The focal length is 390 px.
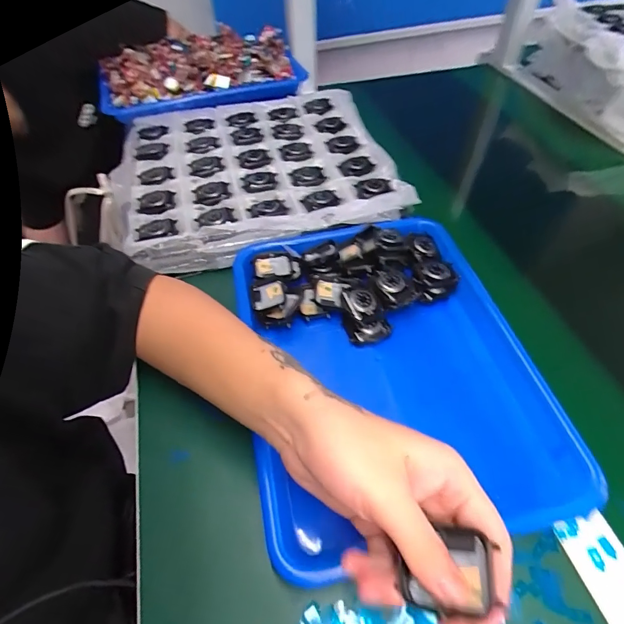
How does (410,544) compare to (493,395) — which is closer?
(410,544)

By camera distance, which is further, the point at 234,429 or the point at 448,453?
the point at 234,429

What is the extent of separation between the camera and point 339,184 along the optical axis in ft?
1.674

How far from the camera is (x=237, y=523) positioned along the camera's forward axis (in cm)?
31.4

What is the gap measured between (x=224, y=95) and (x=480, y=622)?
28.02 inches

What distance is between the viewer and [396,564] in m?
0.211

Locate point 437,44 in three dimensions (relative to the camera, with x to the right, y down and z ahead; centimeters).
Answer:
(42.5, -90.4, 133.0)

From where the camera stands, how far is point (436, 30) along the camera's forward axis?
4.119 ft

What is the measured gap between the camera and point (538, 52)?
0.745 m

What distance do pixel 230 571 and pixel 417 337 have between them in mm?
265

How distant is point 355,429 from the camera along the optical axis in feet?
0.691

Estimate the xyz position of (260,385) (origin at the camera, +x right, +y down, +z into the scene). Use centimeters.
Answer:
(-3.3, 4.8, 25.7)

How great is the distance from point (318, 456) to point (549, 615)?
20.6 cm

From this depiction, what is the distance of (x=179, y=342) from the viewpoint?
1.022ft

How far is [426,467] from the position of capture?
205 mm

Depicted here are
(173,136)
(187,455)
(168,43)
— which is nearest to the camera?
(187,455)

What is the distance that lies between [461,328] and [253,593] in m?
0.291

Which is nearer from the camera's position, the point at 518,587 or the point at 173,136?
the point at 518,587

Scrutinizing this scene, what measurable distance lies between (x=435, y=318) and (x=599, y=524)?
0.691ft

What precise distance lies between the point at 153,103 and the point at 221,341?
0.519 meters

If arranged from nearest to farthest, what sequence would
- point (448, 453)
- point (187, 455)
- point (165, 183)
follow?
point (448, 453), point (187, 455), point (165, 183)

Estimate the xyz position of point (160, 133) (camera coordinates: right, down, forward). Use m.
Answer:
(-0.228, -0.269, 0.593)

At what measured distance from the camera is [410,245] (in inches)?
17.30
